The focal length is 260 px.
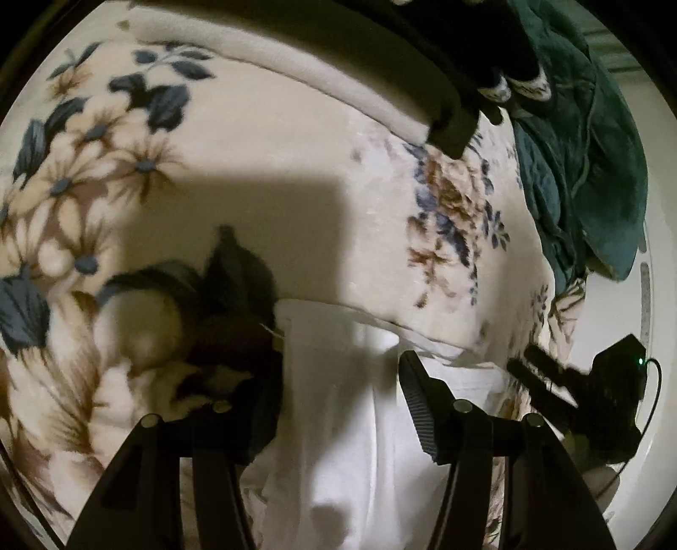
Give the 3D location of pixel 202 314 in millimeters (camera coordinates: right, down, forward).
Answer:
(-59, 12, 99)

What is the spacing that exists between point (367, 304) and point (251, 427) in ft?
0.323

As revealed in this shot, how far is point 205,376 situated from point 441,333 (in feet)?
0.544

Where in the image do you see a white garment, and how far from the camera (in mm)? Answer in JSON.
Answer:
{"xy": [339, 423], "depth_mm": 121}

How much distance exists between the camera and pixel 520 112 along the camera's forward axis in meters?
0.271

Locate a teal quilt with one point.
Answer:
(593, 169)

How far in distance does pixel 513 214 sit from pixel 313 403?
12.42 inches

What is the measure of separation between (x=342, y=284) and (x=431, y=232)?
0.087m

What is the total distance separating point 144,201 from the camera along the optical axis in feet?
0.265

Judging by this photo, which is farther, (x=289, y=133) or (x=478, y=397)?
(x=478, y=397)

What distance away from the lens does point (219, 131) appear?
97mm

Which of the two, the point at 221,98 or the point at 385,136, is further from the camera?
the point at 385,136

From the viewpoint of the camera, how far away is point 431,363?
6.31 inches

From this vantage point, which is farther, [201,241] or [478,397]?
[478,397]

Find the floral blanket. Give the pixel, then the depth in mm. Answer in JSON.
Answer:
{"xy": [275, 148], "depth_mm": 115}

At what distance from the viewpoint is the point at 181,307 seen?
93 mm

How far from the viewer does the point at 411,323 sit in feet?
0.561

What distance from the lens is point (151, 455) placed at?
0.048 metres

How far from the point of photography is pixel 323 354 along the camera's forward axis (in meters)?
0.122

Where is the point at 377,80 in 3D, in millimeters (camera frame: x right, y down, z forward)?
(23, -130, 123)
